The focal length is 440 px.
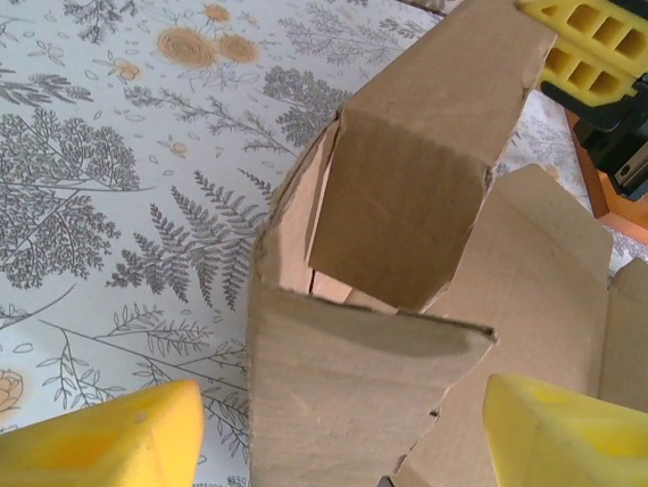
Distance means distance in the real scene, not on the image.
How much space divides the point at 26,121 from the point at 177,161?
81mm

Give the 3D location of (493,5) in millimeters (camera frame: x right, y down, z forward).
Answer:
(76, -106, 192)

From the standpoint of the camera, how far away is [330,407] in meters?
0.119

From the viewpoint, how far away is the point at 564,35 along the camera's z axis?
0.192 metres

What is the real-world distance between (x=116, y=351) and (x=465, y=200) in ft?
0.590

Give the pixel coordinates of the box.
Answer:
[366,396]

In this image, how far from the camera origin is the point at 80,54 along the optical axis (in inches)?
11.08

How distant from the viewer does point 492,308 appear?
318 mm

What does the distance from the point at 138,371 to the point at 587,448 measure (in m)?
0.199

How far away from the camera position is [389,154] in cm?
11.9

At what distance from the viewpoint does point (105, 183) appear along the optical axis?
0.249 m

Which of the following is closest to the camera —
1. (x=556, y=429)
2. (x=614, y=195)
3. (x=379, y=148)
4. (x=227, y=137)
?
(x=556, y=429)

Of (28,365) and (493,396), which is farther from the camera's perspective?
(28,365)

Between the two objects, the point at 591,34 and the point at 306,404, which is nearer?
the point at 306,404

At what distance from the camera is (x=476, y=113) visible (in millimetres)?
124

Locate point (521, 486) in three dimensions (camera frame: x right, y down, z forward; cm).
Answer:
(3.5, 4.4, 7.8)

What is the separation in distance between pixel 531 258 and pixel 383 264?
0.269 meters

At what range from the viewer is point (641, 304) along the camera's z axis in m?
0.380
